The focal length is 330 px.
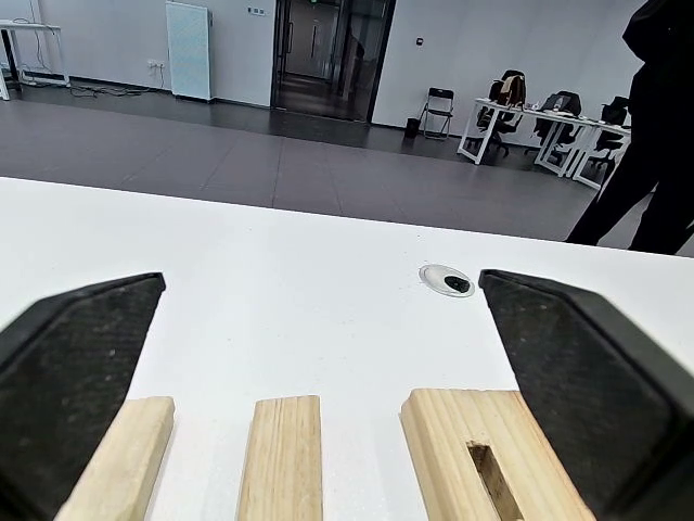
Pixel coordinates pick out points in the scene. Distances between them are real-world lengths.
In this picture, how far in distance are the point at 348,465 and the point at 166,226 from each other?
1.060 ft

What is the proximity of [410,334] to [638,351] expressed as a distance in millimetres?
245

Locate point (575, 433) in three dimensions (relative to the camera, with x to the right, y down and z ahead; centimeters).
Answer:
(4.4, 3.0, 6.1)

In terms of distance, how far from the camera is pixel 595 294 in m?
0.065

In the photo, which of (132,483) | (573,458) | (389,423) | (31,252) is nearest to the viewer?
(573,458)

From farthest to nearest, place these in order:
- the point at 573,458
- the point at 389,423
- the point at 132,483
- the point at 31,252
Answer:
the point at 31,252, the point at 389,423, the point at 132,483, the point at 573,458

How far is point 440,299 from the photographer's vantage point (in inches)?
13.75

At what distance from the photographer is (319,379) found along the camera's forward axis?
0.233m

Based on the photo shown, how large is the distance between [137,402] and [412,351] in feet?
0.643

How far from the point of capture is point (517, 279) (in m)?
0.081

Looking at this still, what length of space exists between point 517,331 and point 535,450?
15.1cm

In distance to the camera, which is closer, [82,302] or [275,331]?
[82,302]

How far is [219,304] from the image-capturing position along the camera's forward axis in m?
0.283

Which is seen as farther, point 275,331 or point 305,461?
point 275,331

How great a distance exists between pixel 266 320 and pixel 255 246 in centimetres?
12.3

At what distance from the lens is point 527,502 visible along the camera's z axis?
16.0 cm

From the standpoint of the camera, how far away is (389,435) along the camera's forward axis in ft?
0.671

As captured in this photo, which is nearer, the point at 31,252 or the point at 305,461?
the point at 305,461

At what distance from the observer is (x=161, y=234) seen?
36.0cm

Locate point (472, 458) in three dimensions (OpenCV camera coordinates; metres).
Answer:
(0.074, 0.106, 0.186)

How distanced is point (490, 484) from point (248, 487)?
0.128 meters

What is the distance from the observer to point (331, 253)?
0.389m

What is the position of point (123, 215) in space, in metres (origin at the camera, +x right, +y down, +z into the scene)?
(-0.252, -0.063, 0.382)
